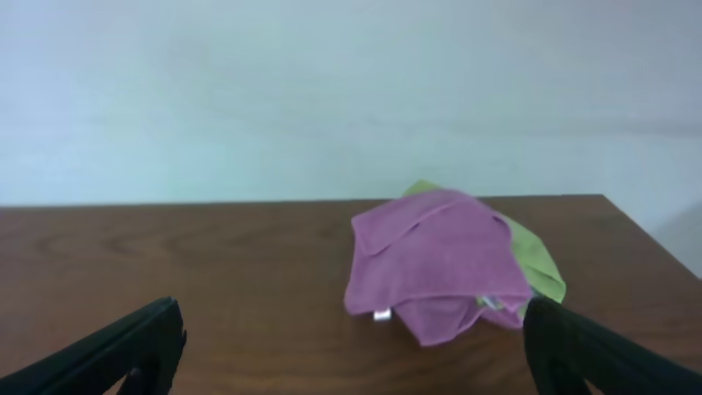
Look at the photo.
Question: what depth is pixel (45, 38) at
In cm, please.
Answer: 52.5 cm.

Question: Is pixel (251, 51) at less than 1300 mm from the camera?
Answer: Yep.

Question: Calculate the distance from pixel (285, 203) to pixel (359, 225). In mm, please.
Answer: 161 mm.

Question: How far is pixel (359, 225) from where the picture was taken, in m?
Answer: 0.571 m.

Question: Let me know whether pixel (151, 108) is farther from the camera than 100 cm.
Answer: Nope.

